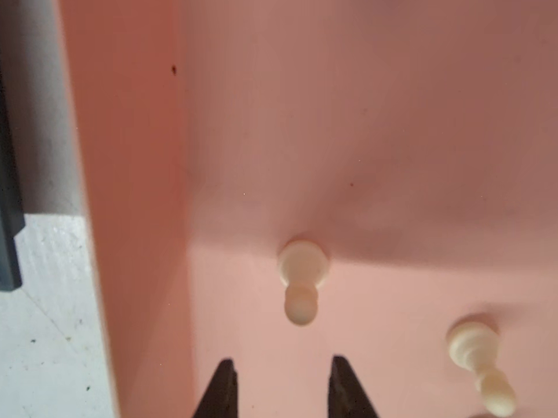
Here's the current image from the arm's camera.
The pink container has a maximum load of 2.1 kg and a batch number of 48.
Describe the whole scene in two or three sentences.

The camera looks down into a pink container holding a few small cream-coloured pieces with rounded ends. Two dark gripper fingers show at the bottom edge. A pale surface and part of a dark object are visible on the left.

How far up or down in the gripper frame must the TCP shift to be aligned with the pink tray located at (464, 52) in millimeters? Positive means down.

-65

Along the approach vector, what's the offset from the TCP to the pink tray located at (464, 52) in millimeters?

39

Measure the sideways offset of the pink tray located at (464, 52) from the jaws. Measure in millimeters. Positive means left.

-49

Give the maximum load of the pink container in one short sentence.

The pink container's maximum load is 2.1 kg.

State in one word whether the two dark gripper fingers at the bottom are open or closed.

Open

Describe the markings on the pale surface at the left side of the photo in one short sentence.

It has small dark specks scattered over it.

